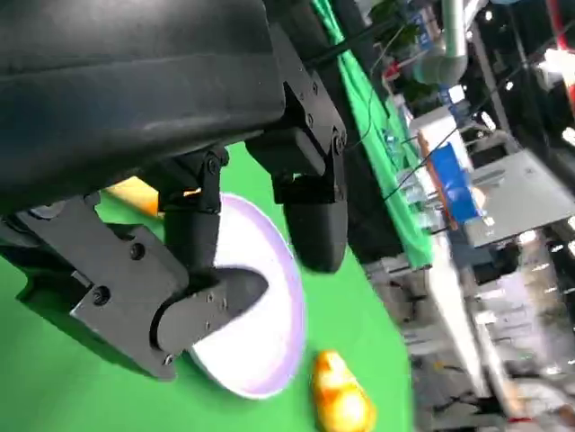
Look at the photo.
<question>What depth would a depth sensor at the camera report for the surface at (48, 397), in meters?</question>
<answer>0.191 meters</answer>
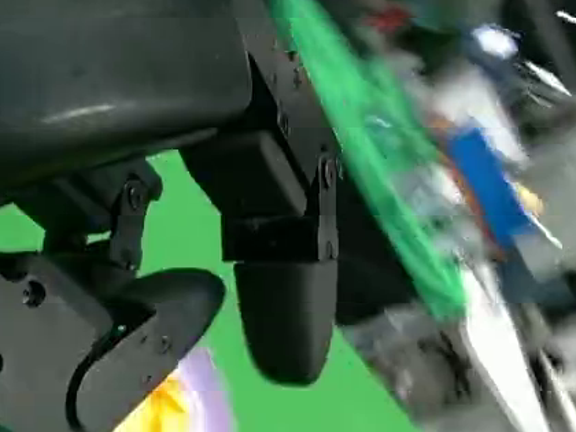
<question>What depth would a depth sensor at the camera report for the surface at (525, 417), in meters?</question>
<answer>1.224 meters</answer>
